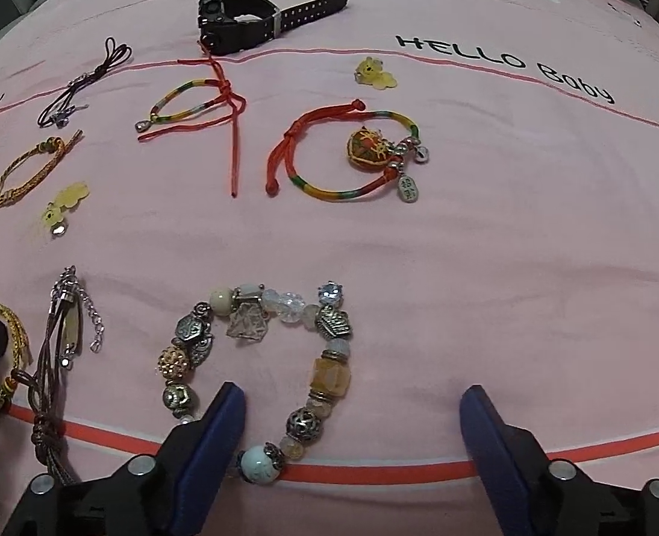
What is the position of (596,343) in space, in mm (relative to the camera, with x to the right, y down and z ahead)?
(103, 27, 114)

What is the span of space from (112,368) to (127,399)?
1.3 centimetres

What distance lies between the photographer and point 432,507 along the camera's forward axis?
0.085 m

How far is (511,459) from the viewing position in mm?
70

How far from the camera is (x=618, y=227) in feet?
0.486

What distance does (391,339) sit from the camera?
115mm

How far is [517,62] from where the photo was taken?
0.770 feet

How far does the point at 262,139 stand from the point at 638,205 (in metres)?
0.213

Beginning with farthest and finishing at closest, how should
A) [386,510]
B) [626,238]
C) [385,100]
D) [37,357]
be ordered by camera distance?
1. [385,100]
2. [626,238]
3. [37,357]
4. [386,510]

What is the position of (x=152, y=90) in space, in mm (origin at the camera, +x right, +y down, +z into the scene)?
(-119, -122, 209)

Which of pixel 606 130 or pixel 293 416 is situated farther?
pixel 606 130

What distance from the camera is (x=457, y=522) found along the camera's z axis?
0.082 m

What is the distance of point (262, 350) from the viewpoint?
0.113 meters

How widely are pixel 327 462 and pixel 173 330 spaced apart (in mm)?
67

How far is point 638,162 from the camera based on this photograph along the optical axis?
18.4 centimetres

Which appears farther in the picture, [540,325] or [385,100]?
[385,100]

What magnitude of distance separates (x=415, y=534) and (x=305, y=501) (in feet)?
0.109

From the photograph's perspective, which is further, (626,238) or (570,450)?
(626,238)

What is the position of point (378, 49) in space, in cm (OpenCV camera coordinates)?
(3.2, -15.5, 22.7)

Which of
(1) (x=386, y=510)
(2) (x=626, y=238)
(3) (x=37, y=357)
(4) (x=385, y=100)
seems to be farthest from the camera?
(4) (x=385, y=100)

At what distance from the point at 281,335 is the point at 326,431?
0.034m

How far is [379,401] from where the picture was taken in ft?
0.341

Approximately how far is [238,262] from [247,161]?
55mm
